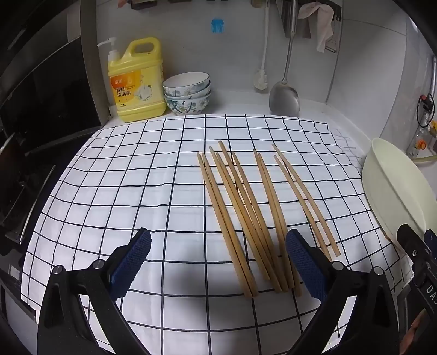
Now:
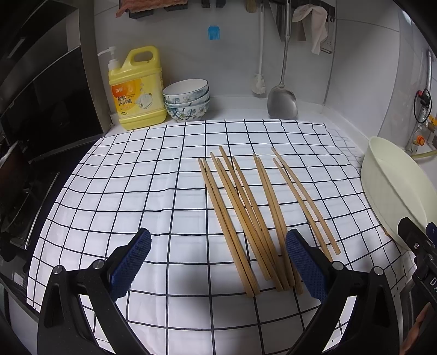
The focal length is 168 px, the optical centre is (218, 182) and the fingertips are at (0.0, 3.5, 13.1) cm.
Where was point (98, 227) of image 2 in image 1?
[92, 222]
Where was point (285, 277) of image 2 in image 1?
[284, 278]
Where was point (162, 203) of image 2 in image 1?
[159, 198]
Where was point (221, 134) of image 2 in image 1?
[222, 129]
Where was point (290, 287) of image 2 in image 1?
[289, 289]
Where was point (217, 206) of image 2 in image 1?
[216, 202]
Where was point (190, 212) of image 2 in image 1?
[187, 209]
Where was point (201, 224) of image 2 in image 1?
[199, 221]
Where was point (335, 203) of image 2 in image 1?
[336, 203]
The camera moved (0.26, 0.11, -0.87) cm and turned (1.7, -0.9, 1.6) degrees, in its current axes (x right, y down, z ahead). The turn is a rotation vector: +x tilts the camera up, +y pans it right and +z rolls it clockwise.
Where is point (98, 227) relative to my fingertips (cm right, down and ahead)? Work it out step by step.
Match in image 1: (92, 222)
Lens distortion: too large to triangulate
Estimated depth ≈ 20.2 cm
Right of the camera ≈ -18.5 cm
Down from the camera ≈ 6.9 cm
From the fingertips = (right, down, depth) - fingertips = (-18.5, 6.9, 20.2) - (0.0, 3.5, 13.1) = (-18.5, 3.4, 7.1) cm
Between the fingers? no
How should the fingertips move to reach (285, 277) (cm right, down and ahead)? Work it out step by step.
Match in image 1: (284, 278)
Lens distortion: too large to triangulate
Estimated depth ≈ 15.9 cm
Right of the camera ≈ 7.7 cm
Down from the camera ≈ 10.9 cm
From the fingertips = (right, down, depth) - fingertips = (7.7, 10.9, 15.9) - (0.0, 3.5, 13.1) = (7.7, 7.4, 2.8) cm
Between the fingers? no
